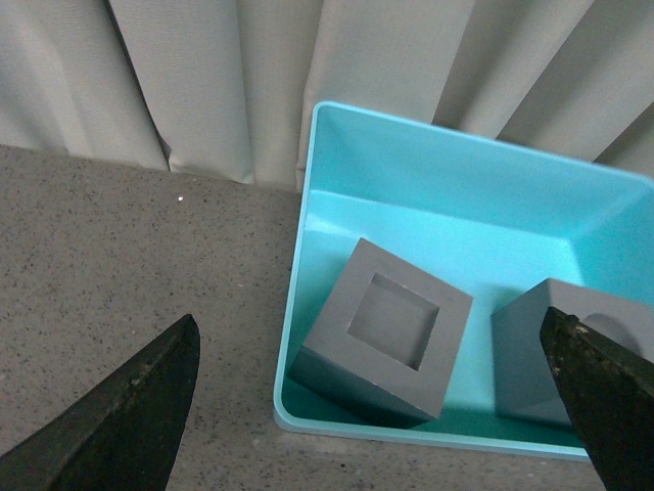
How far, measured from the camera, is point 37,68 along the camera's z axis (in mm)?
312

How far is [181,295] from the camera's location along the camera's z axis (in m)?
0.327

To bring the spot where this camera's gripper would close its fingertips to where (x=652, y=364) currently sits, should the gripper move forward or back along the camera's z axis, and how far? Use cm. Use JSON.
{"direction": "back", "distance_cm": 2.4}

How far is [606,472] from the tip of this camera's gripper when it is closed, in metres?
0.057

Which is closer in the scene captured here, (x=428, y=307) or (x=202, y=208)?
(x=428, y=307)

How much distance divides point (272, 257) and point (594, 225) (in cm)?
33.2

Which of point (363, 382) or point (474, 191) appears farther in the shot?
point (474, 191)

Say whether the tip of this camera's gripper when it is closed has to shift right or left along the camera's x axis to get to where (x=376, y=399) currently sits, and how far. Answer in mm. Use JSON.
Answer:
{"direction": "right", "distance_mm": 20}

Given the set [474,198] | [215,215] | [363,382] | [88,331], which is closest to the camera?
[363,382]

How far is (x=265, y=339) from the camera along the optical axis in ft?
1.058

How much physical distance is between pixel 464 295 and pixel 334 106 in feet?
0.568

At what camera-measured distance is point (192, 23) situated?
248 millimetres

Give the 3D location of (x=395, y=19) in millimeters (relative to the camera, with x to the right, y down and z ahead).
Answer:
(43, -145, 253)

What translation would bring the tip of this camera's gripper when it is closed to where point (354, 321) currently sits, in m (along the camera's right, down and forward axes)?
(0.007, 0.025, 0.155)

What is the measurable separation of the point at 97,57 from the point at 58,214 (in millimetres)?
135

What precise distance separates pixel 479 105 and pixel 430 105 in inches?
1.64

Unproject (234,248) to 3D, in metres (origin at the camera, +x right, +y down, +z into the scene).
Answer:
(-0.081, -0.003, 0.360)

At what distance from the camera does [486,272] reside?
0.403 m

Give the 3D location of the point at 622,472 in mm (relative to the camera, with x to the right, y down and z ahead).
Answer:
(57, 42, 78)

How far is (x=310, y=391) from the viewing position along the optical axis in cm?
29.8

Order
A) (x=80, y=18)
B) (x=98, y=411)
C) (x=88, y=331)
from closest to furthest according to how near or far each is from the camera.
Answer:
(x=98, y=411) → (x=80, y=18) → (x=88, y=331)

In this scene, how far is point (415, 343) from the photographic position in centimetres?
26.4

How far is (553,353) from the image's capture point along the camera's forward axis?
0.096 m

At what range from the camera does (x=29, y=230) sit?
0.329 metres

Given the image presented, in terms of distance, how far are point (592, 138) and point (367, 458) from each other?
1.083 feet
